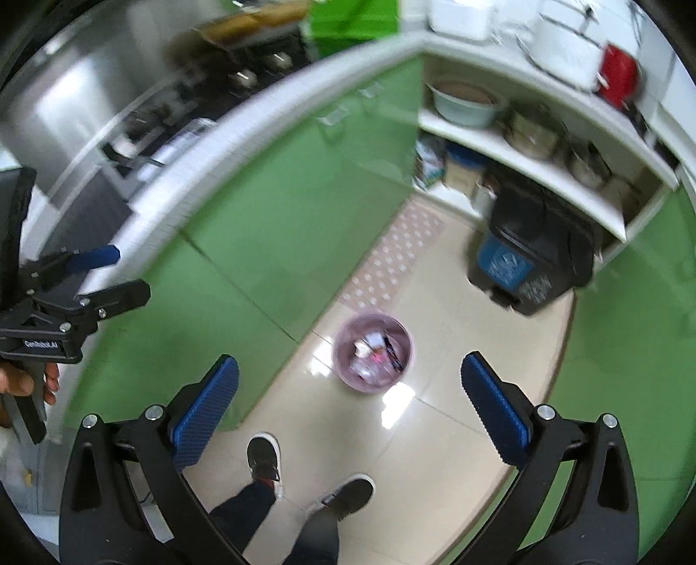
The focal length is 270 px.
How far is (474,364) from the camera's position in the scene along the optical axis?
96 millimetres

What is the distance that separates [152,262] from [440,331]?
0.900 meters

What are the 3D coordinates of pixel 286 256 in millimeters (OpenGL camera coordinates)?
(-133, 56, -582)

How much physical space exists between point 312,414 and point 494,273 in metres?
0.805

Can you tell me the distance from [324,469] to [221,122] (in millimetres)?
993

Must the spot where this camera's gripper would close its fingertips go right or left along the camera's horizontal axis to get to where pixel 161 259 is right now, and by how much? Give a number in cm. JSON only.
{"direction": "left", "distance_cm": 25.1}

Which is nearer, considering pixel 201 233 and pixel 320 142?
pixel 201 233

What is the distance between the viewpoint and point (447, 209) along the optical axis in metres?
1.119

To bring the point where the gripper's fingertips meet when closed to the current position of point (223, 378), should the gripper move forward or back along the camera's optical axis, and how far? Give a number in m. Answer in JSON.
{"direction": "back", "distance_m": 0.035}

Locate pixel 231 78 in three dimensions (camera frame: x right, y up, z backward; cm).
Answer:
(-21.7, 38.2, -36.0)

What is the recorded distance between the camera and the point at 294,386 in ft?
2.933

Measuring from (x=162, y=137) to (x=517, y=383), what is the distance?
124.8 centimetres

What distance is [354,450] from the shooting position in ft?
2.544

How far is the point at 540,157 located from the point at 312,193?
83.4cm

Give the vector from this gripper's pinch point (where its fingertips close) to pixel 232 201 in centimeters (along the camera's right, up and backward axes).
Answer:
(-17.4, 15.8, -23.8)

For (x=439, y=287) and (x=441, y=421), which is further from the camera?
(x=439, y=287)

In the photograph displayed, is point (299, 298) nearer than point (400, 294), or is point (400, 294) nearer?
point (299, 298)

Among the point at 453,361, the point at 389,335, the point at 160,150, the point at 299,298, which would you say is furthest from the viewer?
the point at 453,361

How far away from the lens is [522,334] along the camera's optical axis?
87.5 centimetres

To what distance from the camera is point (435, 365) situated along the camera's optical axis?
2.871ft

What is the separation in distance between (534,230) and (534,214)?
0.070 meters

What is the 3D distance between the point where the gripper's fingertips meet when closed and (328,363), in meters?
0.833

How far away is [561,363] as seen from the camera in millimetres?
778

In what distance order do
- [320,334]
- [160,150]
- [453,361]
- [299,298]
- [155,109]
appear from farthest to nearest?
[320,334] > [453,361] > [299,298] > [155,109] > [160,150]

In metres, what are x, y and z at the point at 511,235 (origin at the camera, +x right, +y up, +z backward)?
(0.472, 0.132, -0.658)

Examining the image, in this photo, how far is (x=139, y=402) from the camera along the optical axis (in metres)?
0.348

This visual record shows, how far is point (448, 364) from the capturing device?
872 mm
